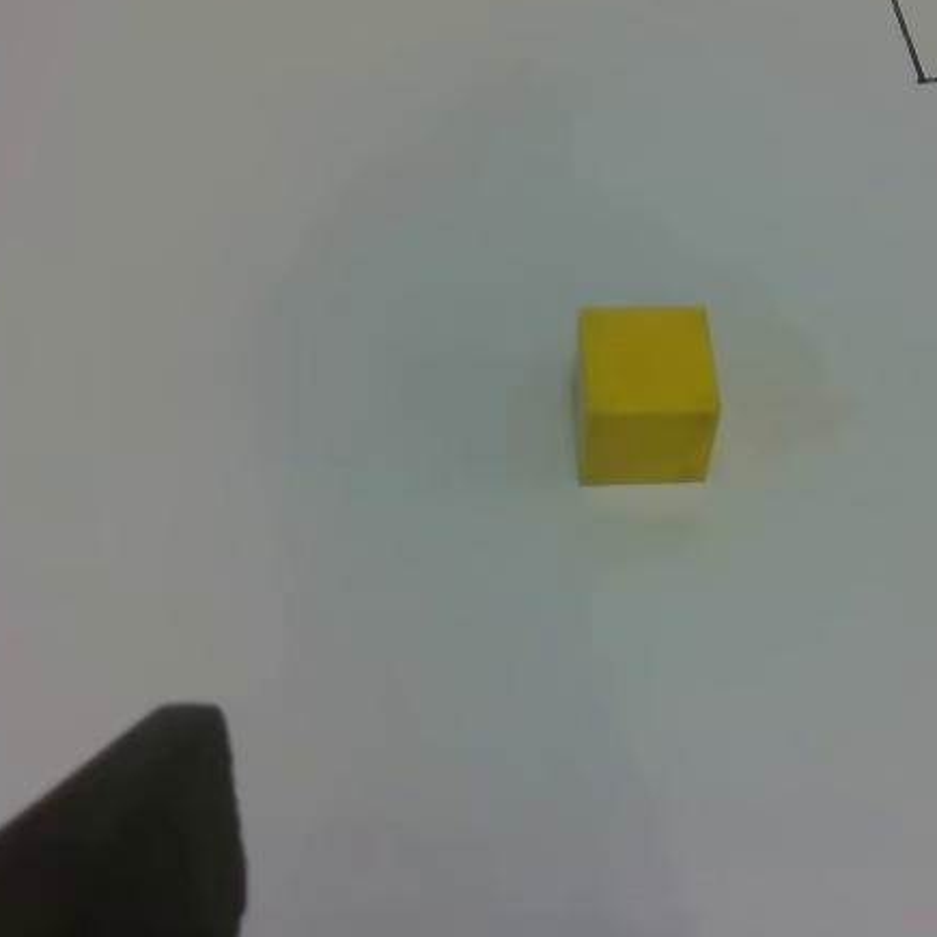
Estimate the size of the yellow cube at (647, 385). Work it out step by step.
True size ≈ 5.4 cm
Edges: (647, 309), (647, 483)
Size in the image = 483 − 309 = 174 px
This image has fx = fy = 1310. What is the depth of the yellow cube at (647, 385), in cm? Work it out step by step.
Distance = focal length × true size / size in the image = 1310 × 5.4 / 174 = 40.7 cm
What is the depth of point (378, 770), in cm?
35.1
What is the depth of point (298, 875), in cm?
33.4
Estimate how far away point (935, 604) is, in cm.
38.9
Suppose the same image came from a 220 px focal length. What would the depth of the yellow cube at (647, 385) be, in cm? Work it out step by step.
Distance = focal length × true size / size in the image = 220 × 5.4 / 174 = 6.8 cm
